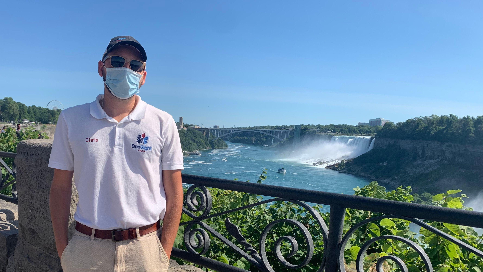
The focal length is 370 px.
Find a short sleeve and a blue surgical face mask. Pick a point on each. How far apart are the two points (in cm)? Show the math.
Short sleeve: at (61, 148), depth ≈ 126.6 cm
Blue surgical face mask: at (122, 82), depth ≈ 131.7 cm
Gap across the image ≈ 30.2 cm
Depth gap = 131.7 - 126.6 = 5.1 cm
Distance = √(gap across the image² + depth gap²) = √(30.2² + 5.1²) = 30.6 cm
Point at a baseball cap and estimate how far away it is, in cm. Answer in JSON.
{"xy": [125, 42], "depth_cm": 130.7}
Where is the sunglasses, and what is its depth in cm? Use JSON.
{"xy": [122, 61], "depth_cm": 134.1}
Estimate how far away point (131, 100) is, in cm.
134.8
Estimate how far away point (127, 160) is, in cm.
124.8
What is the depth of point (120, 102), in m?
1.329
